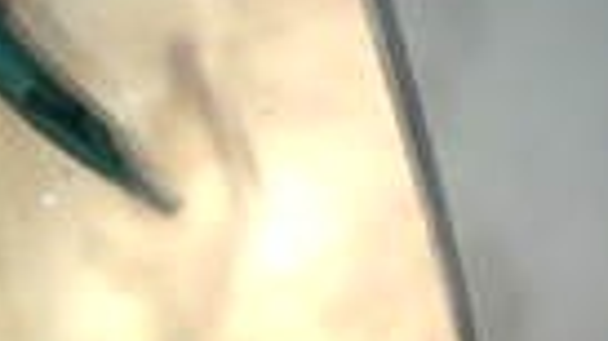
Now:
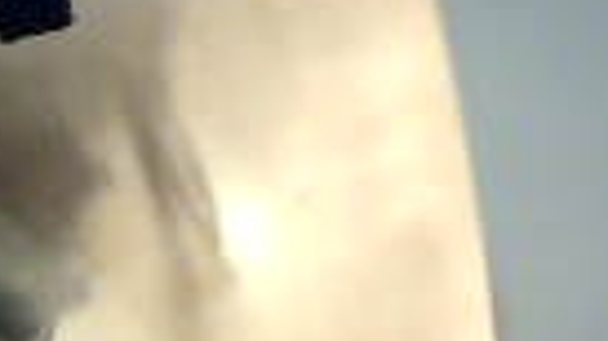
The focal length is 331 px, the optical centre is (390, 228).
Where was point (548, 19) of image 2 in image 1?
[525, 5]
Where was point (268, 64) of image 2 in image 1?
[249, 38]
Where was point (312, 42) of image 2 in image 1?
[274, 26]
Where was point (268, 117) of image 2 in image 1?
[249, 65]
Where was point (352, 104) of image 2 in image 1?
[298, 58]
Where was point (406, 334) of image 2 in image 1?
[340, 209]
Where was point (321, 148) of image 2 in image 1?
[279, 82]
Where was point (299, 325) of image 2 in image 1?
[263, 186]
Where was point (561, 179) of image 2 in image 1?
[549, 150]
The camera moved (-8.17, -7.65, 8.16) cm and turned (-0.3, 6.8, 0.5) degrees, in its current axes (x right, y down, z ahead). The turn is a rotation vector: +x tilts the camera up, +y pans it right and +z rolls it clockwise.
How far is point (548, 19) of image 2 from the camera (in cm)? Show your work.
In image 1: (525, 5)
Lens distortion: too large to triangulate
Depth ≈ 48.9 cm
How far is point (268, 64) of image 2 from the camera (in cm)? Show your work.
In image 1: (249, 38)
Lens distortion: too large to triangulate
Depth ≈ 11.6 cm
